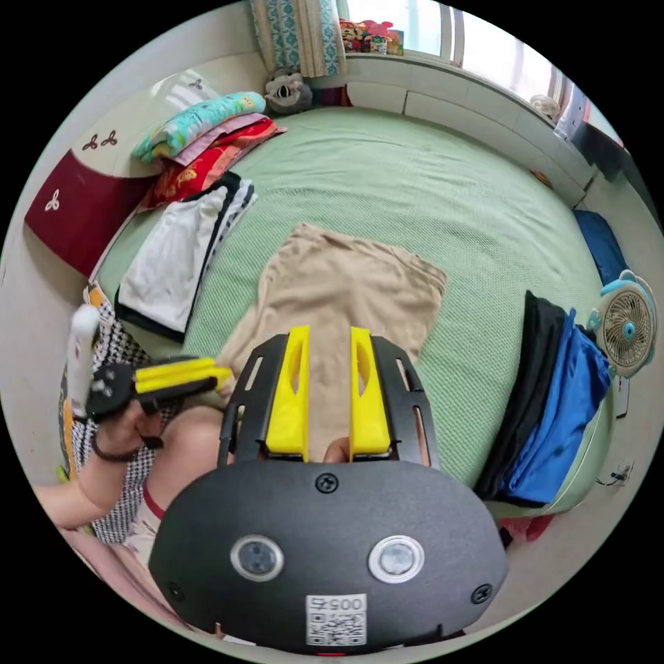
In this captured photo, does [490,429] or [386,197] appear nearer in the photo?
[490,429]

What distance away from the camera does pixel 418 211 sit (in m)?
0.332

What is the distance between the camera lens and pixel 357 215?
338mm

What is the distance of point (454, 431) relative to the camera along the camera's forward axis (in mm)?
224

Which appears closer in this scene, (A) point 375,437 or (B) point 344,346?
(A) point 375,437

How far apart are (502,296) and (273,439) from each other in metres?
0.405

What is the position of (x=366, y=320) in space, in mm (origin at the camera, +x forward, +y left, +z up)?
(282, -49, 24)

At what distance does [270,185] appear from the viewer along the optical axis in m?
0.393

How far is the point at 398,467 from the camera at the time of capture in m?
0.048

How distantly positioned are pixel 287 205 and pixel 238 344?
313mm

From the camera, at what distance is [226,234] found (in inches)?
13.40

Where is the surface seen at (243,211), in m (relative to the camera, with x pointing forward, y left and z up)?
(0.357, 0.205, 0.283)

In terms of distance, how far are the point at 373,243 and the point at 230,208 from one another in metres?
0.299

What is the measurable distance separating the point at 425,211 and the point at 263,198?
0.367 metres

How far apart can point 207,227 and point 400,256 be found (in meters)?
0.352

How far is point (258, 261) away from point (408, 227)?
0.289 metres

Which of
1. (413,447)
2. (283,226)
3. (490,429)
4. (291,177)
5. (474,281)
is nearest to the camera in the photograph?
(413,447)

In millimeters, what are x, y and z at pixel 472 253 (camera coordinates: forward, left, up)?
(302, -271, 162)

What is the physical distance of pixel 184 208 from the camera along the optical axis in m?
0.317

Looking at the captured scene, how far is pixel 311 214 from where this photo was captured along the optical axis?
34.5 cm

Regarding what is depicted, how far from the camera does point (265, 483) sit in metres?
0.043

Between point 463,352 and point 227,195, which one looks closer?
point 463,352

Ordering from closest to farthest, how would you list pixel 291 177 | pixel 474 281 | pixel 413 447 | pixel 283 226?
pixel 413 447 → pixel 474 281 → pixel 283 226 → pixel 291 177
